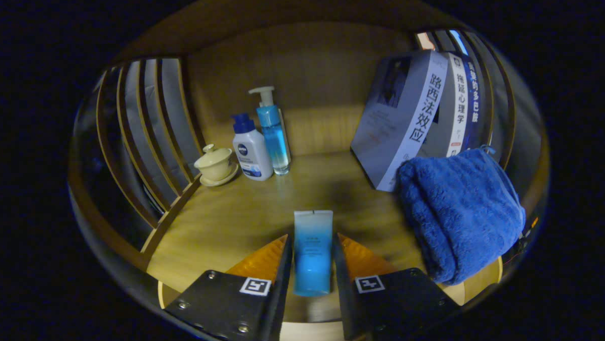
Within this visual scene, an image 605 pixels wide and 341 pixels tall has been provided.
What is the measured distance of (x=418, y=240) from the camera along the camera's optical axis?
0.439ft

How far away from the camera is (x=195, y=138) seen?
320mm

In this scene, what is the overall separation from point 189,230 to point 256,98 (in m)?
0.308

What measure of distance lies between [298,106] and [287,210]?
23.3cm

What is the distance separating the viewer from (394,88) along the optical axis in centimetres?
19.7

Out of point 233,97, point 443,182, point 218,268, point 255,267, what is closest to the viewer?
point 255,267

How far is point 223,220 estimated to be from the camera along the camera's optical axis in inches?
8.47

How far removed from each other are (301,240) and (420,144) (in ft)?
0.630

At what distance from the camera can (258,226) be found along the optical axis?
201 millimetres

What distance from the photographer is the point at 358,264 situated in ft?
0.264

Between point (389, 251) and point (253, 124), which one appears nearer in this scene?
point (389, 251)

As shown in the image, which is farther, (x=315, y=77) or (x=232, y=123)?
(x=232, y=123)

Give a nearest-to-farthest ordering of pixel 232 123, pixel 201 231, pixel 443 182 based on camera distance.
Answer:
pixel 443 182 < pixel 201 231 < pixel 232 123

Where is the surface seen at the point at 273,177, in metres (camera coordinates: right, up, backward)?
(-0.054, -0.014, -0.307)

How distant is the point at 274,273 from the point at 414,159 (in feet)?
0.625

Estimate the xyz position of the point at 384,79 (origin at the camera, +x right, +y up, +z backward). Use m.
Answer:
(0.144, 0.191, -0.229)

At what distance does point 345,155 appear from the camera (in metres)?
0.350

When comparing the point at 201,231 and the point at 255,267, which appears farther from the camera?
the point at 201,231

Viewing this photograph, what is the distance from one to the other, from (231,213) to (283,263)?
0.558 ft

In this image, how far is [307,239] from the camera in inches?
5.08

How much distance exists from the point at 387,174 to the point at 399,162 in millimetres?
27

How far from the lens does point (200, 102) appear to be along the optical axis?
298 mm

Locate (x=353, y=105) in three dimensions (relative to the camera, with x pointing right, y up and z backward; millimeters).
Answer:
(105, 158, -309)
